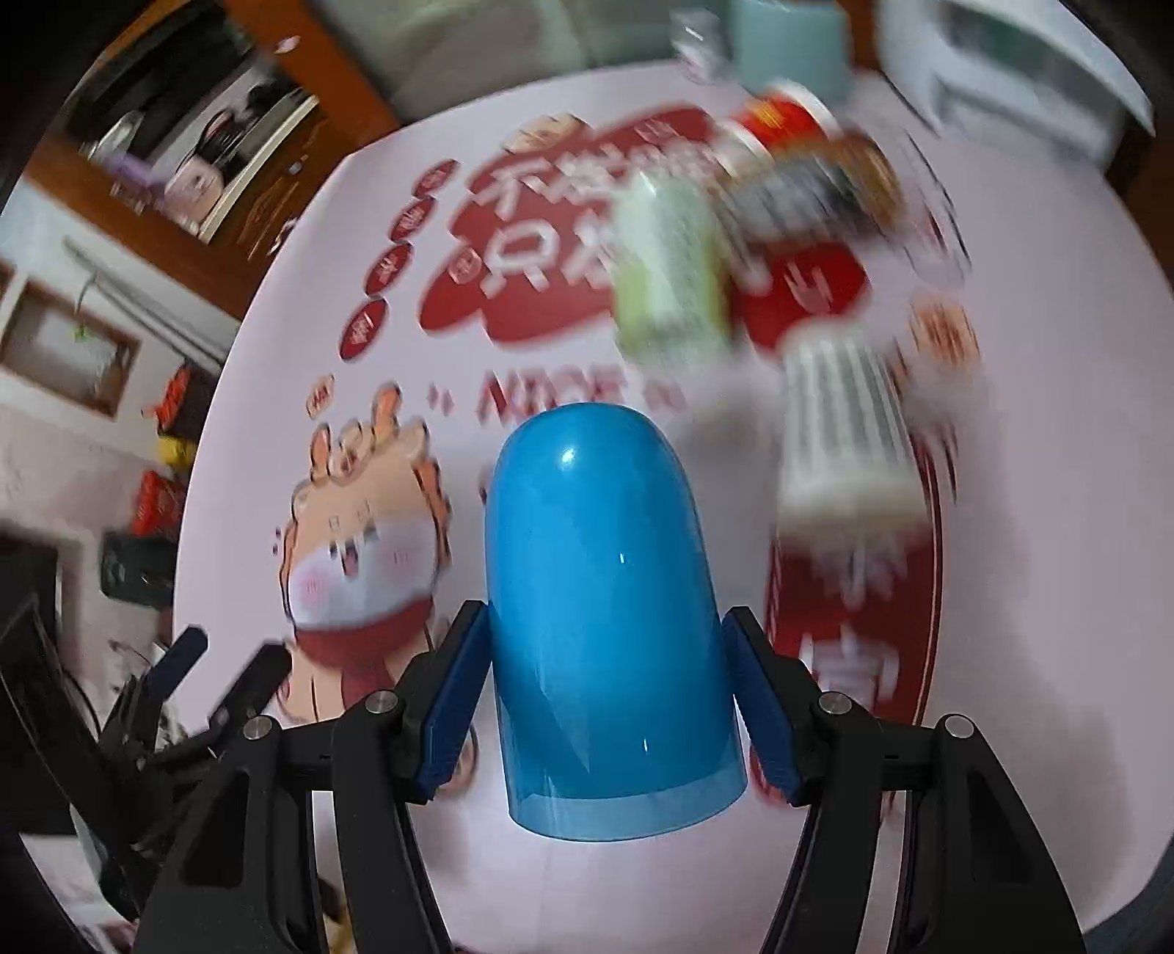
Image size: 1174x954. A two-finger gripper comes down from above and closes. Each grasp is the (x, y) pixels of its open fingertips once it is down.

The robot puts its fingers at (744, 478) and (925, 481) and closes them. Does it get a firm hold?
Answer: Yes

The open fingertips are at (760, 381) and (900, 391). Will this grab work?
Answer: Yes

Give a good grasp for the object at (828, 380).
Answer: [[758, 433], [908, 419]]

